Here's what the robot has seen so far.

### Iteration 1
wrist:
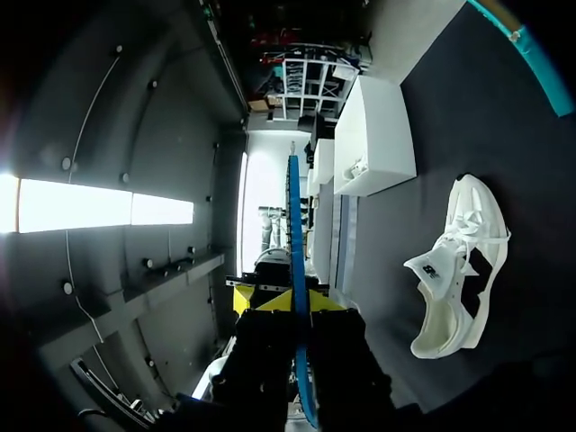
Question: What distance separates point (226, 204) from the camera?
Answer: About 4.80 m.

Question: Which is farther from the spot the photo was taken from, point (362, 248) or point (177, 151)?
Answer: Point (177, 151).

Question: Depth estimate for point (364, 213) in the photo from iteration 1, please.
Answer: About 0.79 m.

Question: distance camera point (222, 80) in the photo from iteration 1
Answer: About 2.87 m.


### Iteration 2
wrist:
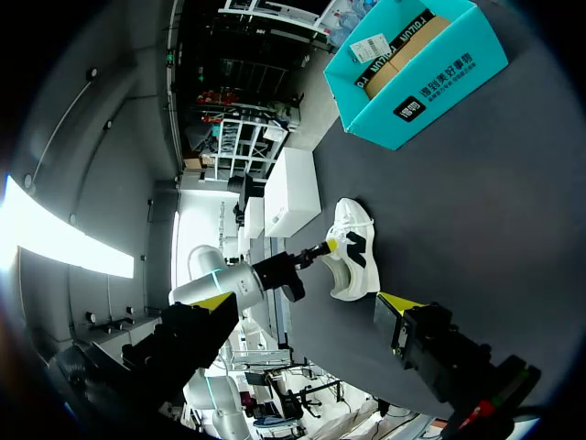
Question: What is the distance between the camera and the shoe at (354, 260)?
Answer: About 0.46 m.

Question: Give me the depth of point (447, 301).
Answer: About 0.28 m.

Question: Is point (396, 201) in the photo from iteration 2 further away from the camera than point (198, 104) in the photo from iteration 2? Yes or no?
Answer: No.


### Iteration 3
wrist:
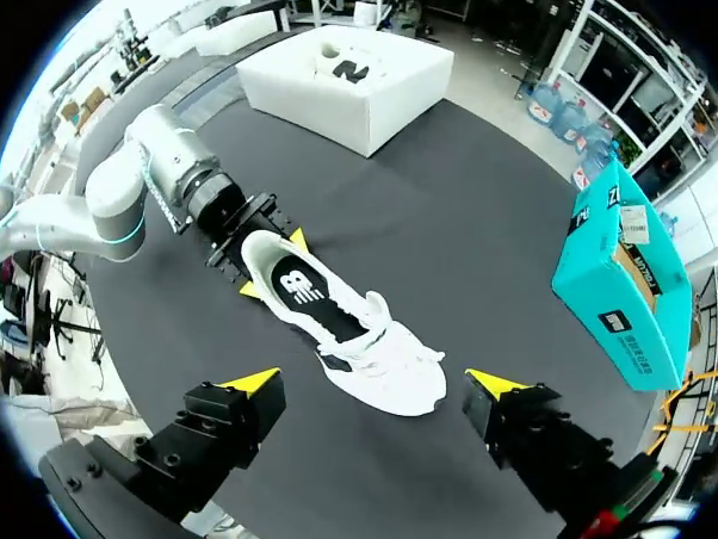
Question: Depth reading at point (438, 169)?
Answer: About 0.41 m.

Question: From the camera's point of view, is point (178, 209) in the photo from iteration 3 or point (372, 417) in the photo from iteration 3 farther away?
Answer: Point (178, 209) in the photo from iteration 3.

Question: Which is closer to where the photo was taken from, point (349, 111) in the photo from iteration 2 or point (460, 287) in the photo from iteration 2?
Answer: Point (460, 287) in the photo from iteration 2.

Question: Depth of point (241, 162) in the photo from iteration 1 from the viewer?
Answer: About 4.77 m.

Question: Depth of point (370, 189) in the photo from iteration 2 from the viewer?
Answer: About 0.51 m.

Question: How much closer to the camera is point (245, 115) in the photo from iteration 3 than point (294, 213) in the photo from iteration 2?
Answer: 0.24 m.

